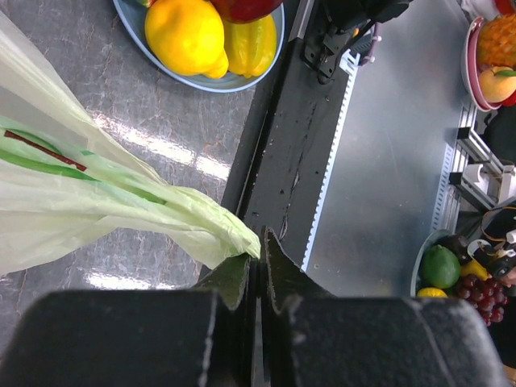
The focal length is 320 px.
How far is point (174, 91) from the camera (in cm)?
33.3
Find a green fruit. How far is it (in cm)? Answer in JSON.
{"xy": [439, 265], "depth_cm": 59.2}
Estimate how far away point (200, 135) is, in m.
0.353
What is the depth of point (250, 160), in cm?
41.4
